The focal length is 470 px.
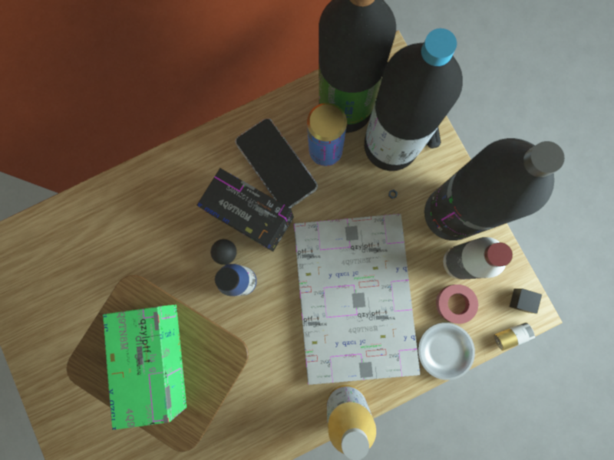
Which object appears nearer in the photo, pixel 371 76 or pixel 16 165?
pixel 371 76

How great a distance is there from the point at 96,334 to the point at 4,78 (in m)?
0.452

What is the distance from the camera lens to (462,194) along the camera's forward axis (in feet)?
1.779

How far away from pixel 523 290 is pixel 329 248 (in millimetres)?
290

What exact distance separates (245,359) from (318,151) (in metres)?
0.302

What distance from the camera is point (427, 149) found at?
0.749 meters

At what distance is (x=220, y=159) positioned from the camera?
2.483ft

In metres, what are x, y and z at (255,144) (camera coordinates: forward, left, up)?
(0.750, 0.081, 0.136)

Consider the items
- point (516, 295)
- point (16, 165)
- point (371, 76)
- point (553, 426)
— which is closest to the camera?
point (371, 76)

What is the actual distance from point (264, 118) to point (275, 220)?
0.197 m

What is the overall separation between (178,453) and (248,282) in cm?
28.9

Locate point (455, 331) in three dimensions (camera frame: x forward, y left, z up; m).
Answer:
(0.704, -0.222, -0.152)

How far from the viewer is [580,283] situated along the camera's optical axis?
4.791 ft

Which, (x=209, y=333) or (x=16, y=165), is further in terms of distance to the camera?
(x=16, y=165)

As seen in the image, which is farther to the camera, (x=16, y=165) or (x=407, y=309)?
(x=16, y=165)

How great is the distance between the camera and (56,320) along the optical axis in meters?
0.731

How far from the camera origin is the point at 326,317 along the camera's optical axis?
70.4 cm

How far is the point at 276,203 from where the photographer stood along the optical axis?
2.182 ft

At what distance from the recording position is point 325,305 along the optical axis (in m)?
0.706

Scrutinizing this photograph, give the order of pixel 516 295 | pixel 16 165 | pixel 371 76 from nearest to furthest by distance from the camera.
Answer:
pixel 371 76 → pixel 516 295 → pixel 16 165

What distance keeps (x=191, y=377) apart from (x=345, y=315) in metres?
0.239

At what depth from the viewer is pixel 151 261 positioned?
2.424 ft

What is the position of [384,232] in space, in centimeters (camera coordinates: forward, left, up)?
(71.8, -11.9, -0.4)
